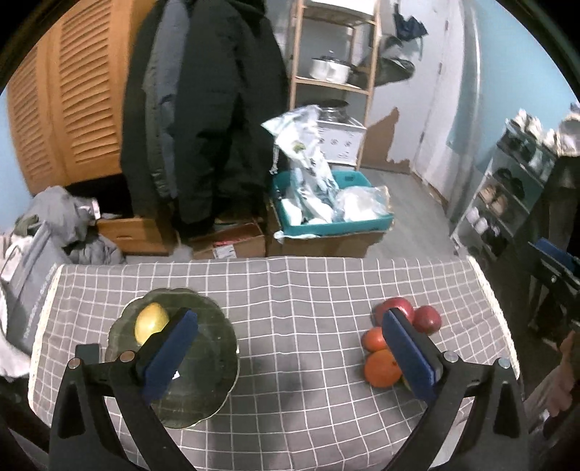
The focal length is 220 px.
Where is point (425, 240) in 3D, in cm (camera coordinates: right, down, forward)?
(81.6, -2.2, 115.0)

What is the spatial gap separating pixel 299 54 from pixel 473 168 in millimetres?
1325

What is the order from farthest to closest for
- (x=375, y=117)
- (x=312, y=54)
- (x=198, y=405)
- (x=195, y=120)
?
(x=375, y=117), (x=312, y=54), (x=195, y=120), (x=198, y=405)

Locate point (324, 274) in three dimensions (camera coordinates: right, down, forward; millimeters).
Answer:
(72, 62, 444)

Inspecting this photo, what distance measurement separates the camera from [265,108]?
0.525 meters

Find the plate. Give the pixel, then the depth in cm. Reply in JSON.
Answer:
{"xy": [214, 326], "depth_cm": 33.6}

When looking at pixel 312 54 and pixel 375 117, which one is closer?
pixel 312 54

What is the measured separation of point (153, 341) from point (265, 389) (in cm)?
27.1

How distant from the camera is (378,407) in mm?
266

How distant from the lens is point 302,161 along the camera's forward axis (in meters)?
0.556

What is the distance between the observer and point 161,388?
0.198 ft

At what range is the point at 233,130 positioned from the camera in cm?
56.6

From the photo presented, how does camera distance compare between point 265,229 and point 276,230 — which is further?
point 265,229

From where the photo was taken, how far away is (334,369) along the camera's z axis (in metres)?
0.316

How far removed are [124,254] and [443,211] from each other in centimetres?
209.0

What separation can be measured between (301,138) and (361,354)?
0.564 meters

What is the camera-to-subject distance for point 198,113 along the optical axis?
422 millimetres

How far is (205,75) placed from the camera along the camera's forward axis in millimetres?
385
